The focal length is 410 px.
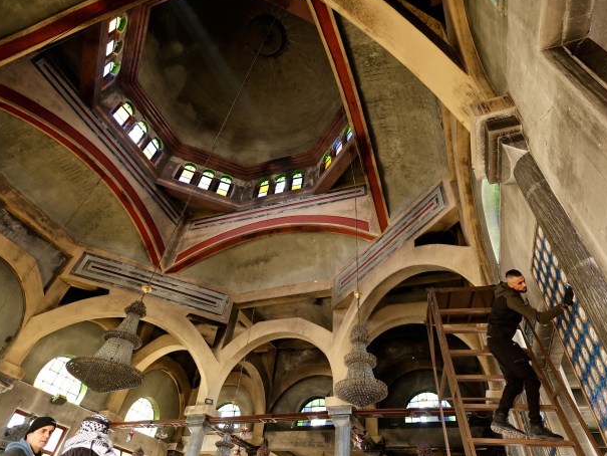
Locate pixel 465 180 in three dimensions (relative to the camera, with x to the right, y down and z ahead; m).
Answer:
(2.30, -0.68, 5.77)

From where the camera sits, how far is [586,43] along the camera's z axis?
2.72 m

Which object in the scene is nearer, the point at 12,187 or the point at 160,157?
the point at 12,187

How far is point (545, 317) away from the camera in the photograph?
2839 millimetres

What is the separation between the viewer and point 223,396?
12.6 meters

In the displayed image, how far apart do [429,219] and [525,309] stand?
4.19 metres

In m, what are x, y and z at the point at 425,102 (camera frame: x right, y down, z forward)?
(2.16, -2.20, 7.13)

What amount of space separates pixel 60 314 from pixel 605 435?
9.48m

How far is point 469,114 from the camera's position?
3930 millimetres

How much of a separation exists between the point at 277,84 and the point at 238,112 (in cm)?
162

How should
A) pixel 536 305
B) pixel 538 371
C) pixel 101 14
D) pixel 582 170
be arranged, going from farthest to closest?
pixel 101 14
pixel 536 305
pixel 538 371
pixel 582 170

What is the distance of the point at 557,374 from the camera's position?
10.2 feet

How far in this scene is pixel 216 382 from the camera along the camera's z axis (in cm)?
905

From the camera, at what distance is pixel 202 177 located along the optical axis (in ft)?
41.1

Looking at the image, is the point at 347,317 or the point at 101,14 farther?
the point at 347,317

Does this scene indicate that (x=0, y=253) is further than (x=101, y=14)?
Yes

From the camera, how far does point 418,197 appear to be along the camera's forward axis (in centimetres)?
781

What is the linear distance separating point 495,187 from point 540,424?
10.3 feet

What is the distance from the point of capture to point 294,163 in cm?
1274

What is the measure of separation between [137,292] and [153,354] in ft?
6.48

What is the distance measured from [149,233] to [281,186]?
4.01m

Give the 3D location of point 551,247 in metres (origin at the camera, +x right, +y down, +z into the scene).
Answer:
(1.87, 0.15, 3.06)

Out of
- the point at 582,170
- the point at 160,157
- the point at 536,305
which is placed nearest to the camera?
the point at 582,170
